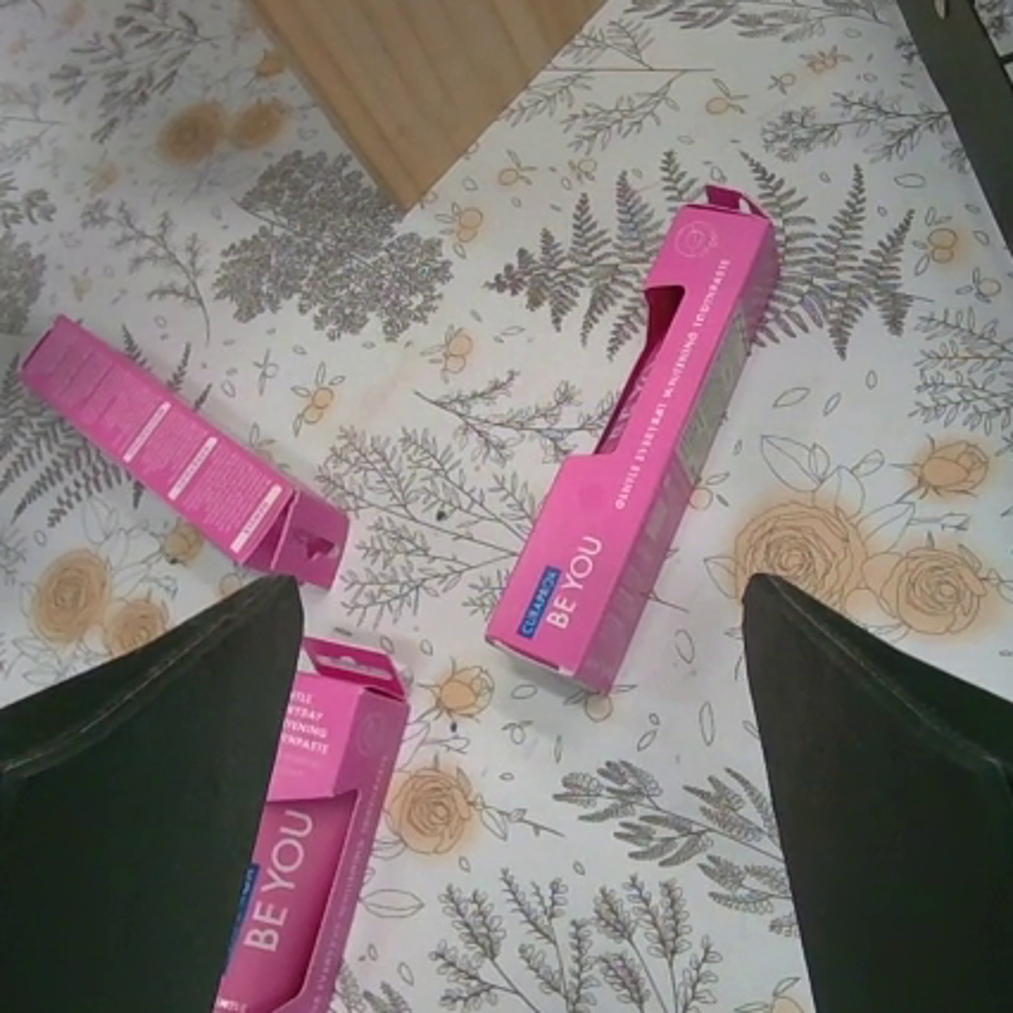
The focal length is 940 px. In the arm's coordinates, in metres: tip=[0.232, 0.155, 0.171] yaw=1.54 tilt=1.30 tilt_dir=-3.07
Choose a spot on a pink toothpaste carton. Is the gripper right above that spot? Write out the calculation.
Pink toothpaste carton: pixel (348, 709)
Where the gripper would land: (692, 736)
Error right in the image ≈ -0.100 m
Error up in the image ≈ 0.008 m
Image right, in the arm's axes = (cos(yaw), sin(yaw)) = (cos(1.54), sin(1.54)) = (0.031, 1.000)
Image up, in the arm's axes = (-sin(yaw), cos(yaw)) = (-1.000, 0.031)
Move = error right × image right + error up × image up = -0.100 × (0.031, 1.000) + 0.008 × (-1.000, 0.031) = (-0.011, -0.100) m
Target = tip + move = (0.232, 0.155) + (-0.011, -0.100) = (0.221, 0.055) m
Length of the move = √((-0.011)² + (-0.100)²) = 0.101 m
Lined up (within 0.02 m)? 0.101 ≥ 0.02, so no
